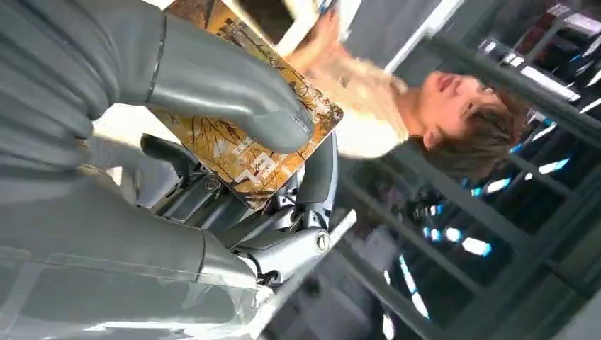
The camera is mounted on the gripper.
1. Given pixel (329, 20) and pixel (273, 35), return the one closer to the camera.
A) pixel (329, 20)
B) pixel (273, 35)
B)
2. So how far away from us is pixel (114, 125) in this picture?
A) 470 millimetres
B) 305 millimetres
A)
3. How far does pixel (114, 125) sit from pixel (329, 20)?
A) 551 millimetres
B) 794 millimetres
A)
